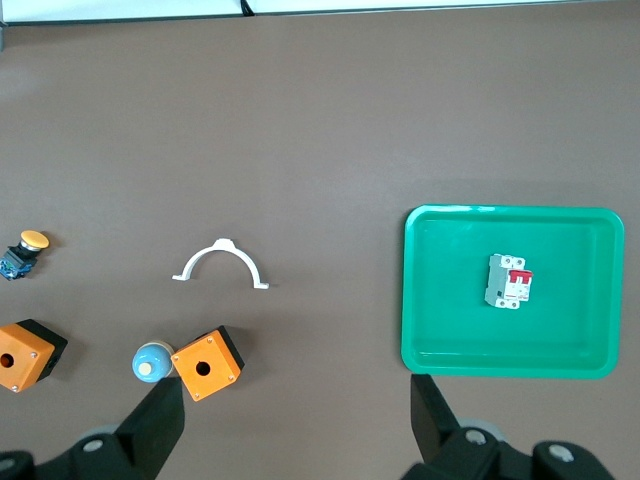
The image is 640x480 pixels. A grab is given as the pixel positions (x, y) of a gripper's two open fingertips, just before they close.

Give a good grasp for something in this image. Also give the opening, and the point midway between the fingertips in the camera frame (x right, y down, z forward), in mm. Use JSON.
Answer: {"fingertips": [[503, 309], [513, 252]], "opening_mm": 86, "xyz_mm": [277, 59, 574]}

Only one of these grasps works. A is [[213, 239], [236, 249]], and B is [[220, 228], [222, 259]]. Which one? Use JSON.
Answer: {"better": "B", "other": "finger_hits_object"}

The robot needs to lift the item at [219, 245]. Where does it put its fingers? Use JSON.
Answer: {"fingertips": [[224, 256], [225, 232]]}

